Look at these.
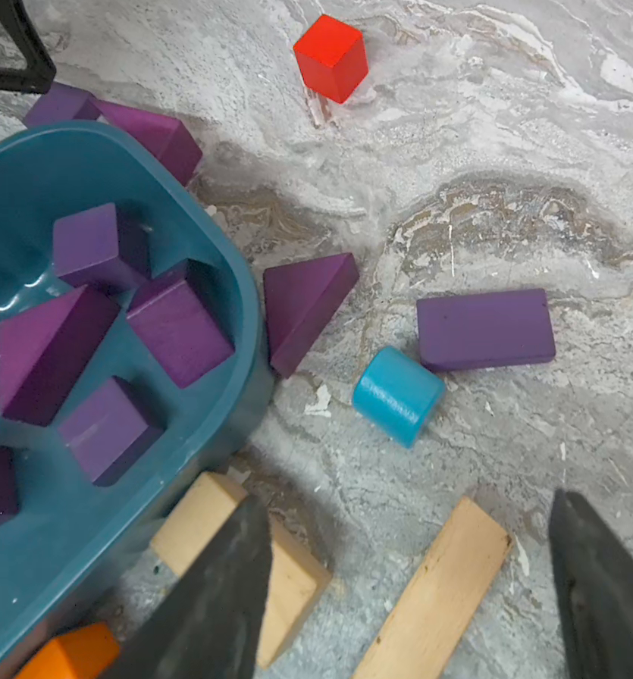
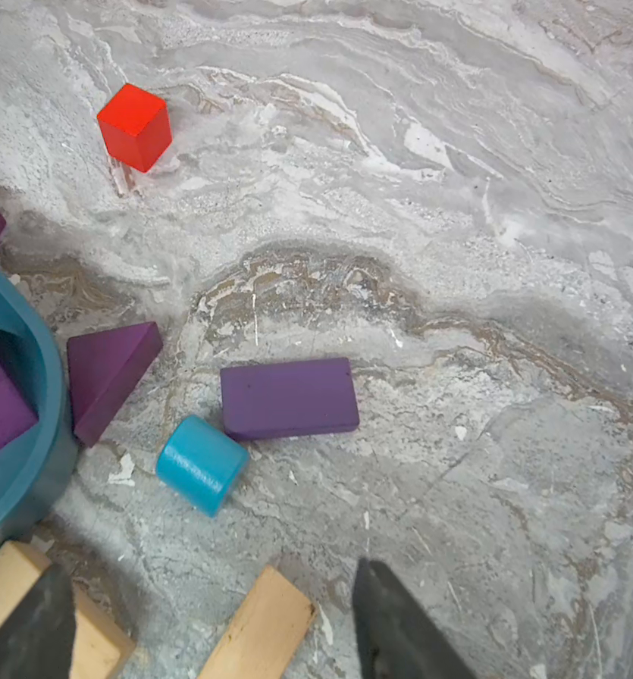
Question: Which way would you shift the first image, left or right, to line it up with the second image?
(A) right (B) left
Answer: (B) left

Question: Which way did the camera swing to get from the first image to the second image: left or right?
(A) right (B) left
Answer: (A) right

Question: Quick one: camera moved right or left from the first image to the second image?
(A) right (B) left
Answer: (A) right

